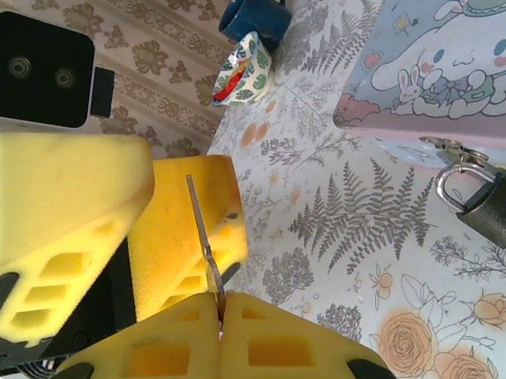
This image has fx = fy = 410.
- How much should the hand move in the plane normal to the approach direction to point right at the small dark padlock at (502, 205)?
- 0.146 m to the right and 0.037 m down
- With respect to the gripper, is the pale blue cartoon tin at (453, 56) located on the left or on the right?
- right
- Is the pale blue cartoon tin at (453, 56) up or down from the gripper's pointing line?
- up
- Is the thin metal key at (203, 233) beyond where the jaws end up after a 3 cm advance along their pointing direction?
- no
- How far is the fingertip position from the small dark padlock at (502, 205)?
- approximately 0.184 m
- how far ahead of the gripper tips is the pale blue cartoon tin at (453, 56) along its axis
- approximately 0.142 m
